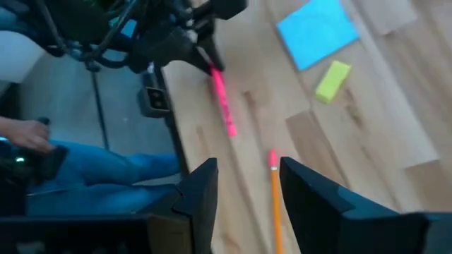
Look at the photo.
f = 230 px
Q1. Suppose the robot spins its wrist half a turn around the camera's viewing axis. Would the yellow block at 337,73 then appear right or left of the pink pen at 219,83?
A1. left

Q2. To pan the camera from the pink pen at 219,83 toward the yellow block at 337,73, which way should it turn, left or right?
A2. right

